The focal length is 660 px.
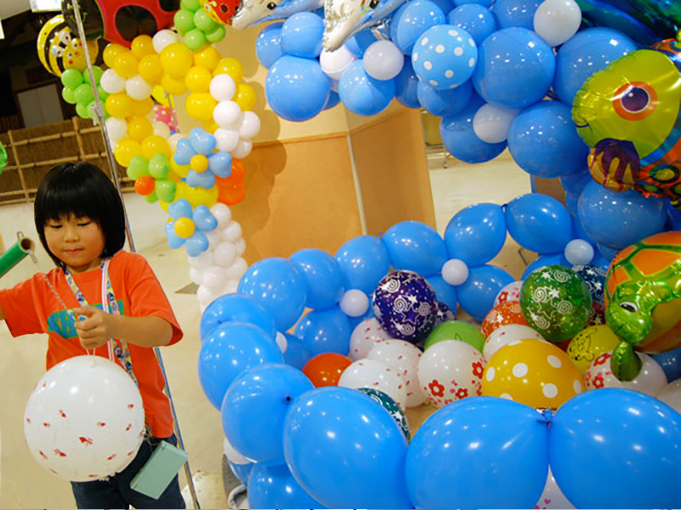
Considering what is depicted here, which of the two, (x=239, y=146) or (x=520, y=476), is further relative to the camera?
(x=239, y=146)

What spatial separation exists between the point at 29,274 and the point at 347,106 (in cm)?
133

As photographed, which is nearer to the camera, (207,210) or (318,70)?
(318,70)

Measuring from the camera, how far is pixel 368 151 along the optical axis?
3869 mm

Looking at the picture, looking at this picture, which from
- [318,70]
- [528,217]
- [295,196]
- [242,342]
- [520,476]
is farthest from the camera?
[295,196]

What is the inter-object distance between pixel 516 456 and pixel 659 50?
3.80 feet

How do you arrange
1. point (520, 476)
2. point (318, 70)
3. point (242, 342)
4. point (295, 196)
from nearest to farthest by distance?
point (520, 476), point (242, 342), point (318, 70), point (295, 196)

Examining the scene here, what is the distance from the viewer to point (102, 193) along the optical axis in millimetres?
1296

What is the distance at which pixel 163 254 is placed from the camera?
597 cm

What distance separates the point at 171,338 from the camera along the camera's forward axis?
138cm

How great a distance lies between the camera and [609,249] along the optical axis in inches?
86.8

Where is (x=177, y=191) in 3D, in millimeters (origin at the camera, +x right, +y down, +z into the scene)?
(-866, -337, 3518)

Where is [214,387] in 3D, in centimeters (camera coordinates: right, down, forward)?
(-39, 41, 203)

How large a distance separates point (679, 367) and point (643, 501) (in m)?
0.94

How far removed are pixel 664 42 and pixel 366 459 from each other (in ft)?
4.44

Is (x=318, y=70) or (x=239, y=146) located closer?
(x=318, y=70)

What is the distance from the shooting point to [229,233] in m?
3.61

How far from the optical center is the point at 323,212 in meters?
3.81

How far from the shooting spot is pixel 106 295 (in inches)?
51.9

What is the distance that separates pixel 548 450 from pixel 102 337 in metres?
0.91

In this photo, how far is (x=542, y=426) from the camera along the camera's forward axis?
1.38m

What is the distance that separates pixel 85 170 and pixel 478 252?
211cm

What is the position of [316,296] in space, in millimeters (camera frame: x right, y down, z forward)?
(-105, 179, 2879)
